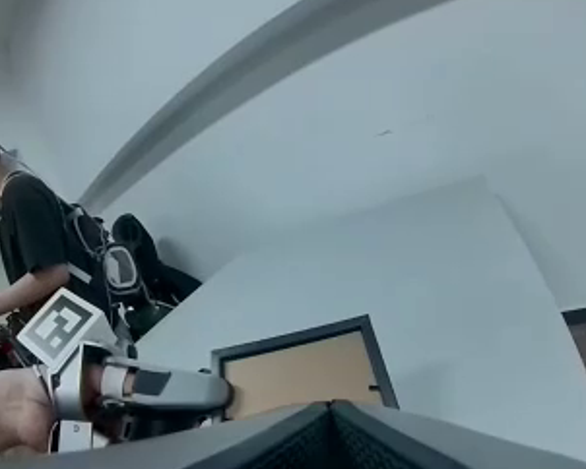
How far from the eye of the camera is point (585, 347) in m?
0.698

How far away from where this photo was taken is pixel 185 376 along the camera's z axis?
208 millimetres

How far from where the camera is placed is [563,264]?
0.736 m

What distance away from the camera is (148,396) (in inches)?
7.78

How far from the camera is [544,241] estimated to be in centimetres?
74.6

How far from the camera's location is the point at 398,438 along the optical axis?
73 mm

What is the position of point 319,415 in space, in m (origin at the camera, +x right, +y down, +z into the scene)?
(0.008, 0.066, 0.094)

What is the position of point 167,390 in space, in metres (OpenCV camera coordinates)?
(-0.098, 0.115, 0.200)

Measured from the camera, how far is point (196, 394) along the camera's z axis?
7.83 inches

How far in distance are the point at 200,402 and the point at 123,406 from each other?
65 millimetres

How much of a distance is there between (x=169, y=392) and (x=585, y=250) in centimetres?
116.1

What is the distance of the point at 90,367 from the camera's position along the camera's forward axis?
202 mm

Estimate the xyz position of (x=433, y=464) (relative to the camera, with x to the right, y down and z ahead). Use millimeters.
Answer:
(36, 61, 59)

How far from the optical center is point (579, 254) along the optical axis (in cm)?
69.8
